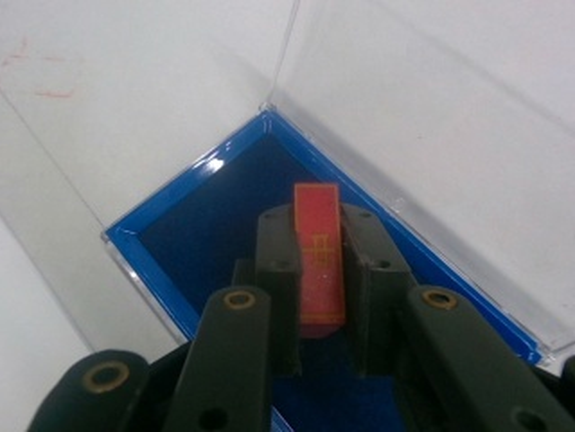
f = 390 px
- How far from the shallow blue-lined box located at (x=196, y=236) is the surface at (x=534, y=119)?
- approx. 15.9 centimetres
- Give me the depth of the shallow blue-lined box located at (x=196, y=236).
- approx. 14.3 centimetres
- Less than 44 centimetres from the camera: is that where the surface at (x=72, y=83) is?
- yes
- What distance separates the surface at (x=513, y=344) from the surface at (x=27, y=42)?
- approx. 26.2 centimetres
- How far does the camera sit from the surface at (x=342, y=157)?
- approx. 17.4 centimetres
- Between the surface at (x=342, y=157) and the surface at (x=300, y=62), what's the distance?
- approx. 5.8 centimetres
